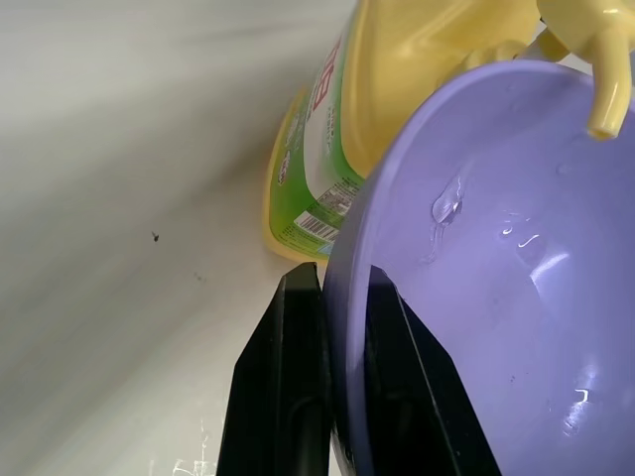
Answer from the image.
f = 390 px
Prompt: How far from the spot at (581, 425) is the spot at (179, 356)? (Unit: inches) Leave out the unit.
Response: 8.2

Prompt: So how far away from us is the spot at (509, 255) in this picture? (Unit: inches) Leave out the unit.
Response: 5.6

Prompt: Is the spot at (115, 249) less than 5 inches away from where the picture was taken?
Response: nope

